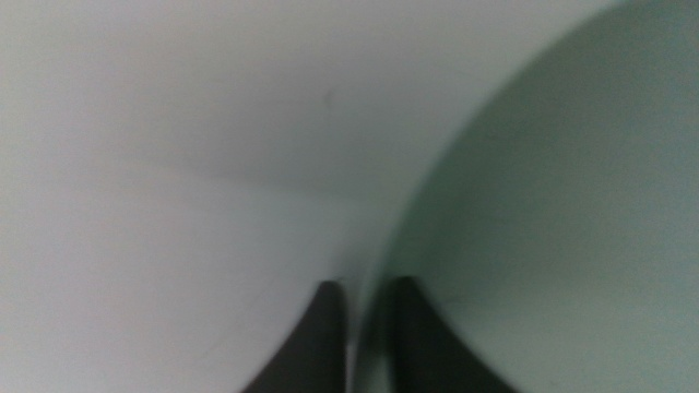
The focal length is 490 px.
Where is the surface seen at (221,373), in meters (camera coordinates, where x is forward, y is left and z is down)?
(0.117, 0.032, 0.041)

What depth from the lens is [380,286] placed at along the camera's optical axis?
111 mm

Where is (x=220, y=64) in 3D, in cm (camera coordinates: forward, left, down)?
(11.1, 3.0, -3.0)

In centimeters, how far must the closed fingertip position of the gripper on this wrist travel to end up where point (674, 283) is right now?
7.7

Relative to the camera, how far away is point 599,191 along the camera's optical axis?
0.12 metres

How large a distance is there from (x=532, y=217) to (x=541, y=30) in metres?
0.04

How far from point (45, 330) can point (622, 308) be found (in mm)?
138

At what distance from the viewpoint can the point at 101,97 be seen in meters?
0.11

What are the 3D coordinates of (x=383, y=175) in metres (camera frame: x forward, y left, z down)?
(0.108, -0.006, -0.005)

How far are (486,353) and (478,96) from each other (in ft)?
0.20

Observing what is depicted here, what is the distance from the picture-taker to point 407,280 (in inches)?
4.68

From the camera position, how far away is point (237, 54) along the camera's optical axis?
0.362 ft

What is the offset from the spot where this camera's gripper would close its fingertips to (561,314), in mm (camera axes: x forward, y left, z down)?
(2, -47, 0)

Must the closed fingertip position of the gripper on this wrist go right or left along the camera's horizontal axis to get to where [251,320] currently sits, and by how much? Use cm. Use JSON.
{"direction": "left", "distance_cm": 2.6}

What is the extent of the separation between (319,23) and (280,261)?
52mm

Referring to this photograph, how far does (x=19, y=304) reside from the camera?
0.370 ft

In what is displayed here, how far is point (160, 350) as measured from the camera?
0.12 meters

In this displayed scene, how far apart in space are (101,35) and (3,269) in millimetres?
57

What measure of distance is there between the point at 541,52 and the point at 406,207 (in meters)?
0.05

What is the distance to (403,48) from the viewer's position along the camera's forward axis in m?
0.11

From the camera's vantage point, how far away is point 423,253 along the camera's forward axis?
113mm
